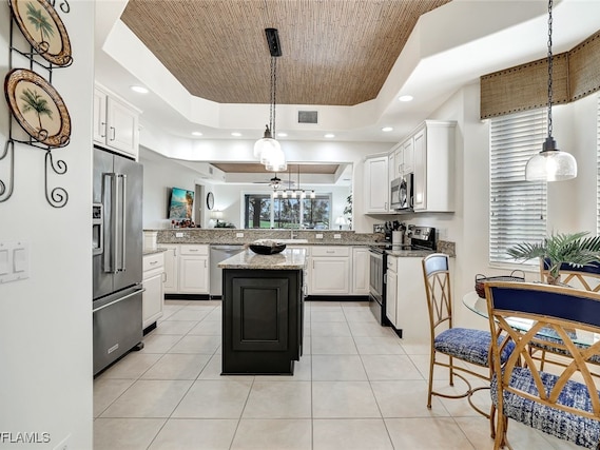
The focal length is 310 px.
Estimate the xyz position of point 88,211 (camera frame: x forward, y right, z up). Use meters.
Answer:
(1.33, -0.87, 0.06)

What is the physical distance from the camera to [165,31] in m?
2.87

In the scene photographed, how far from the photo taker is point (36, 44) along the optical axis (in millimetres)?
1059

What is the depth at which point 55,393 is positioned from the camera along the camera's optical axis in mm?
1166

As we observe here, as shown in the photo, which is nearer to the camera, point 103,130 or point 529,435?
point 529,435

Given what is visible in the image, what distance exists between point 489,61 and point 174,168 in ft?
19.3

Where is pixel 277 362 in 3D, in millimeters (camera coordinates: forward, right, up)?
(2558, -174, -1114)

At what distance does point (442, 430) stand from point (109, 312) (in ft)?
8.39

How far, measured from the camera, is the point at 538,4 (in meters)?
1.99

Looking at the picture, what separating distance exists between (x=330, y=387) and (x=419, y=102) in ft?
10.0

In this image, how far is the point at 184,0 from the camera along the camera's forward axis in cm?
245

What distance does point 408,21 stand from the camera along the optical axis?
8.53 feet

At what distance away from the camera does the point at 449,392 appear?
224cm

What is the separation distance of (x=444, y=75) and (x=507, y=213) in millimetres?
1415

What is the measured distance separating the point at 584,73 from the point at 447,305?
2124mm

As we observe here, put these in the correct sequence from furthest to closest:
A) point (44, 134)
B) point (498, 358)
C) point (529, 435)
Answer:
point (529, 435)
point (498, 358)
point (44, 134)

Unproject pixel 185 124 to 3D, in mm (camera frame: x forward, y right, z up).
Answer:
(4456, -1592, 1395)

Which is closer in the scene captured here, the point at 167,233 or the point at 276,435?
the point at 276,435

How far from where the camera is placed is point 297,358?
8.26ft

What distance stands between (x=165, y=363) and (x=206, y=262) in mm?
2253

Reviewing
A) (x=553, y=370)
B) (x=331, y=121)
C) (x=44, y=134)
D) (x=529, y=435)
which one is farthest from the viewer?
(x=331, y=121)

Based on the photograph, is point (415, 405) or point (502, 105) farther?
point (502, 105)

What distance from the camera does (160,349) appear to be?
3.08 meters
